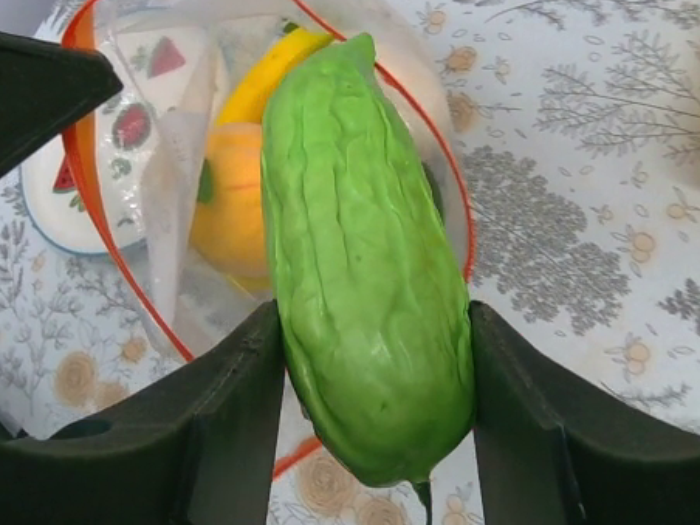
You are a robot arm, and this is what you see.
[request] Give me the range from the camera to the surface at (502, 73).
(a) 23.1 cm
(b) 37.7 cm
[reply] b
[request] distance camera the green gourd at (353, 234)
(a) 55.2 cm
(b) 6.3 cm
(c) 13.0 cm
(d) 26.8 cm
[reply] c
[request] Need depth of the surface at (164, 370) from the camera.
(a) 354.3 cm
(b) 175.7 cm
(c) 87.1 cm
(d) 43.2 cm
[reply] d
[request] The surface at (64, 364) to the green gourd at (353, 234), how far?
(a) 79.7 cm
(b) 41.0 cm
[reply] b
